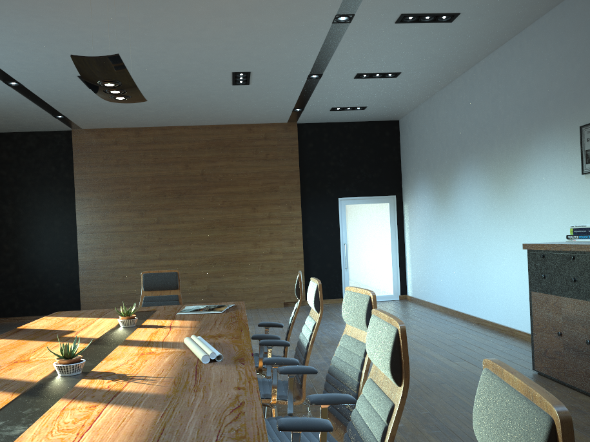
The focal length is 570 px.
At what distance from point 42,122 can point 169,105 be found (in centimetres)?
263

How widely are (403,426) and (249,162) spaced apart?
804cm

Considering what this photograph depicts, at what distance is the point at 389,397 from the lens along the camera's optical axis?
184 cm

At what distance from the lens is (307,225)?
11653 millimetres

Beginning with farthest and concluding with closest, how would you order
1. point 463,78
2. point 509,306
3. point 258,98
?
point 258,98
point 463,78
point 509,306

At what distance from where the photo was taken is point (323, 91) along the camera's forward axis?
9236 mm

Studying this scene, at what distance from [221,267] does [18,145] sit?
4615mm

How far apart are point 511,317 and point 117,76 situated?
18.9 ft

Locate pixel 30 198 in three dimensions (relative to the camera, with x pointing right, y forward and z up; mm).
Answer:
(-5173, 11086, 448)

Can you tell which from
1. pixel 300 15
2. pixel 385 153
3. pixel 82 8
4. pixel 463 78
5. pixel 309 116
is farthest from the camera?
pixel 385 153

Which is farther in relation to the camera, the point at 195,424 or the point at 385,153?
the point at 385,153

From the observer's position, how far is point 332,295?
38.2 ft

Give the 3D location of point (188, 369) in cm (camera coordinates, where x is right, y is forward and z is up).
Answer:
(-50, 266, -70)

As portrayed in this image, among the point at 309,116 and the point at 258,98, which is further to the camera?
the point at 309,116

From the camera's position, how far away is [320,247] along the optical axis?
459 inches

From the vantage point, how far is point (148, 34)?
635 centimetres

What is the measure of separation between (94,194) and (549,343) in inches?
345

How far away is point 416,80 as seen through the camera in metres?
8.91

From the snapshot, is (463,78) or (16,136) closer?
(463,78)

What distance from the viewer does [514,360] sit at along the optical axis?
19.6 feet

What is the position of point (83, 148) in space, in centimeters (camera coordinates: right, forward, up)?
(-413, 1113, 142)

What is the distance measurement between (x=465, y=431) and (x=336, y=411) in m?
1.51

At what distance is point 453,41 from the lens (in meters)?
7.16
